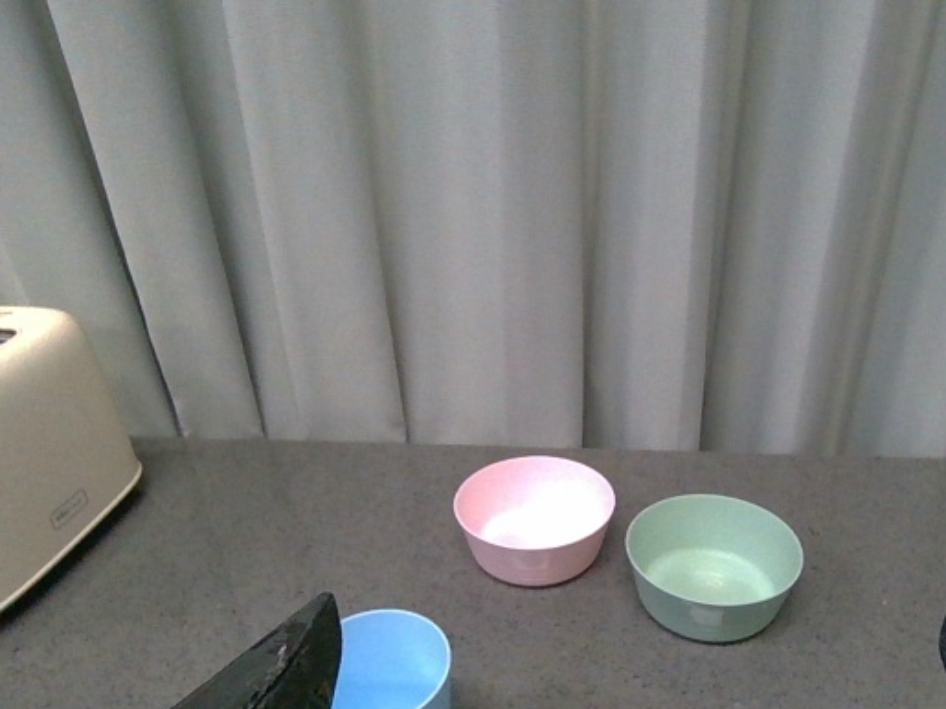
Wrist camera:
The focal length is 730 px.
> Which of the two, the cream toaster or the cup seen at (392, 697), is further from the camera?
The cream toaster
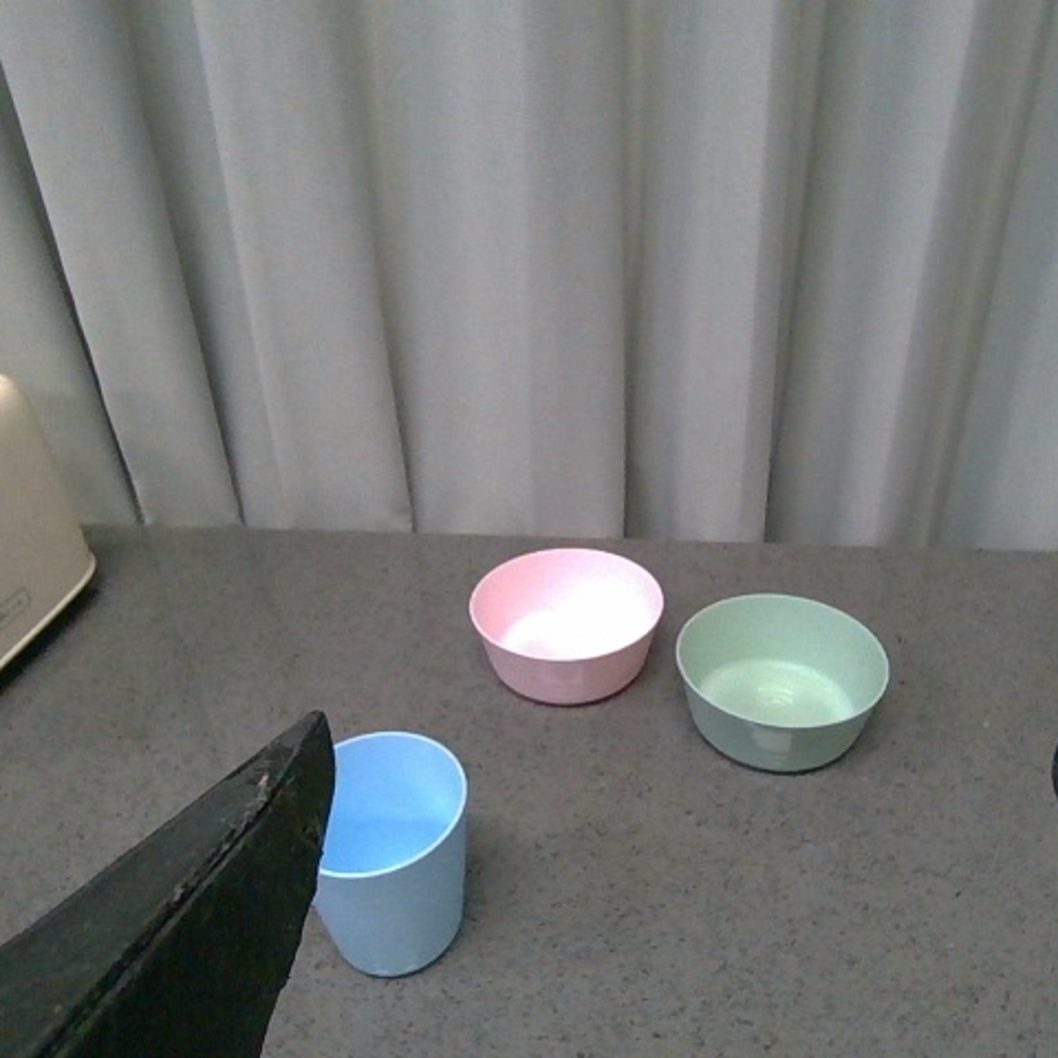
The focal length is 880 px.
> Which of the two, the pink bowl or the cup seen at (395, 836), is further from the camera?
The pink bowl
